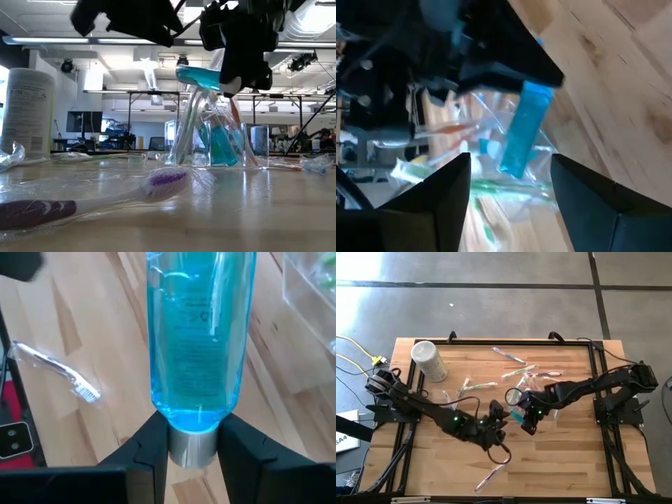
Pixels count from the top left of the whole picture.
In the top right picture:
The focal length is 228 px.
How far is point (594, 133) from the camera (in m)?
0.26
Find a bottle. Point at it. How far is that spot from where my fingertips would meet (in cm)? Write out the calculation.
Where the fingertips would meet: pixel (512, 167), depth ≈ 11.0 cm
Bottle: pixel (524, 129), depth ≈ 16.0 cm
Ahead = object depth − fingertip depth = 16.0 − 11.0 = 5.0 cm
Right of the fingertips ≈ 1.3 cm
Down from the fingertips ≈ -1.8 cm
Straight-line distance = √(ahead² + right² + down²) = √(5.0² + 1.3² + (-1.8)²) = 5.5 cm
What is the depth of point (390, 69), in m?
0.14
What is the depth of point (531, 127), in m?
0.16
